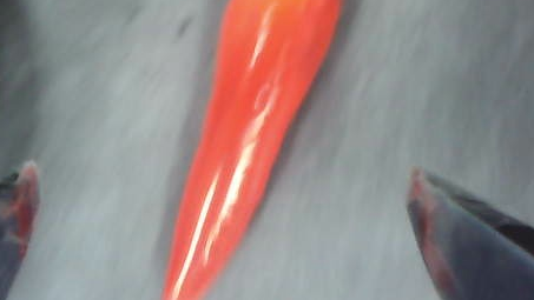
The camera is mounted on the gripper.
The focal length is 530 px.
What forward advance puts the fingertips level with the carrot located at column 259, row 106? [m] Digits only. Answer: 0.064
Measure the sideways offset of the carrot located at column 259, row 106 from the jaws. [m] Digits only. Positive means left. Answer: -0.013
